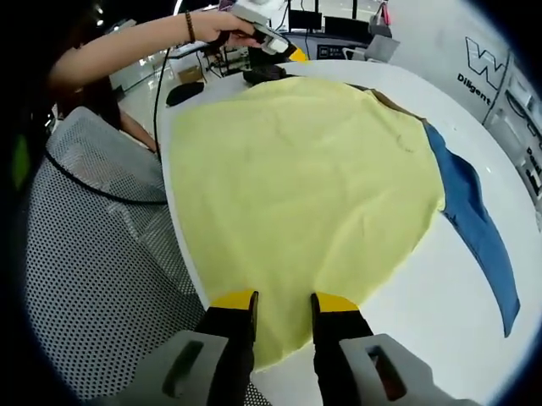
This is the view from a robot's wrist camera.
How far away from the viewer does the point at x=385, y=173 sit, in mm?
It's roughly 172 mm from the lens.
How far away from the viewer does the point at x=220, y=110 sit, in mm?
It's roughly 248 mm from the lens.
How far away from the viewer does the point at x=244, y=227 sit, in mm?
It's roughly 150 mm from the lens.
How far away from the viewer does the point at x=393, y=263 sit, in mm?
It's roughly 126 mm from the lens.
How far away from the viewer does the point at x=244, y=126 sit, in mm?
It's roughly 219 mm from the lens.
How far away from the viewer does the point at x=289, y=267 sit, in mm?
It's roughly 131 mm from the lens.
